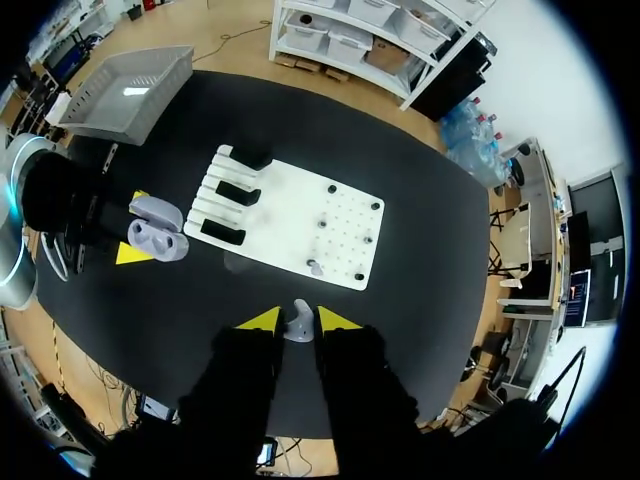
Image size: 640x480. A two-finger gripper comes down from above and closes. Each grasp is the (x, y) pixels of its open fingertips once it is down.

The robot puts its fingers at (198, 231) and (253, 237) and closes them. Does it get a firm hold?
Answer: No

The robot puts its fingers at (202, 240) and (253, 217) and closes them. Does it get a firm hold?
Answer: No

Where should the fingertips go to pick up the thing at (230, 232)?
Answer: [[203, 217], [253, 241]]

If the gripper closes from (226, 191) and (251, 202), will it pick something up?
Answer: No

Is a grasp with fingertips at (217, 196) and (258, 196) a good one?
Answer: No

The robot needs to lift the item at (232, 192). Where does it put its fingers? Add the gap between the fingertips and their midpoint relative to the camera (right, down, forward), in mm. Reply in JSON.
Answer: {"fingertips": [[233, 210], [243, 184]], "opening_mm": 42, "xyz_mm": [-99, -52, 293]}

